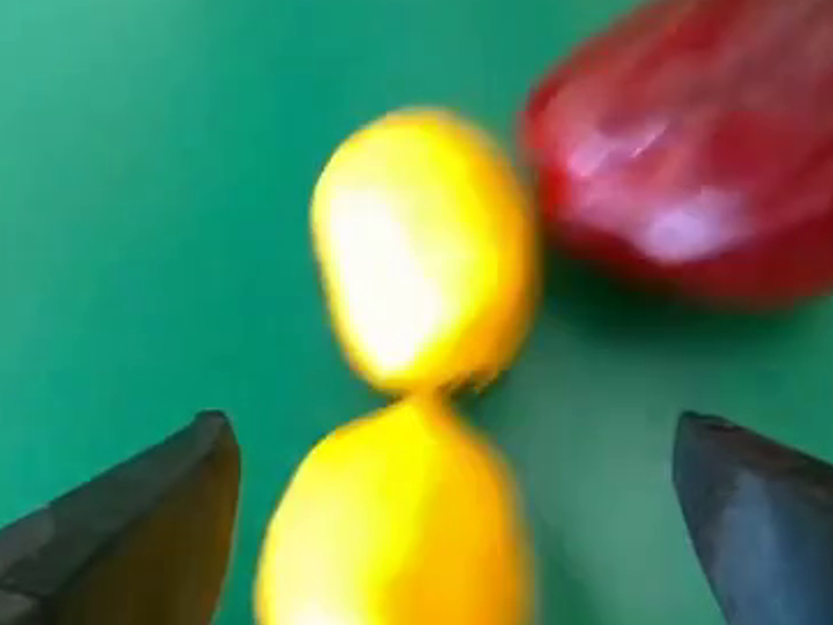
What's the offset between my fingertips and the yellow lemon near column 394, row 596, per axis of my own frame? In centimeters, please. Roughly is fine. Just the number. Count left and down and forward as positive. +1, +3, +0
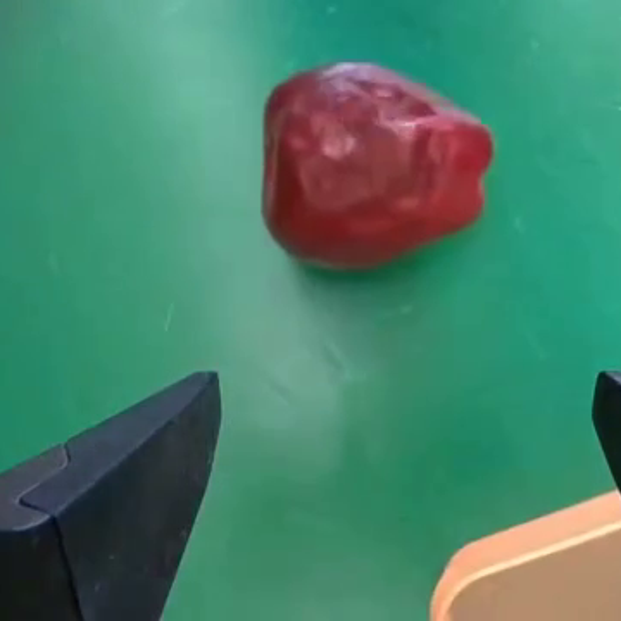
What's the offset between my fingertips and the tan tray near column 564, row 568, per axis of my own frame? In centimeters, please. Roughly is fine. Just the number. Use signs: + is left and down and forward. -6, +11, +7
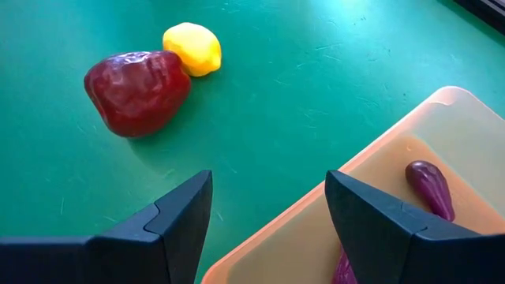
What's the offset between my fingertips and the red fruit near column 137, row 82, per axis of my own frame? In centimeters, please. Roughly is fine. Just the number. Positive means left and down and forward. +11, -3, +13
